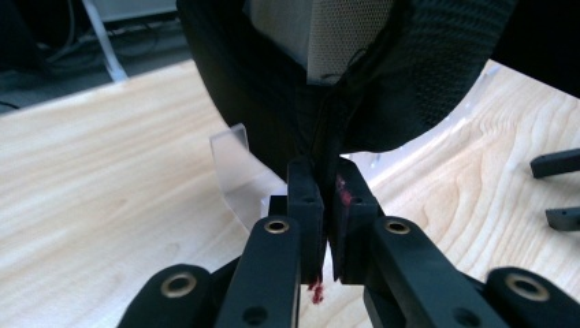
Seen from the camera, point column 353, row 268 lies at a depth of 8.8 centimeters.
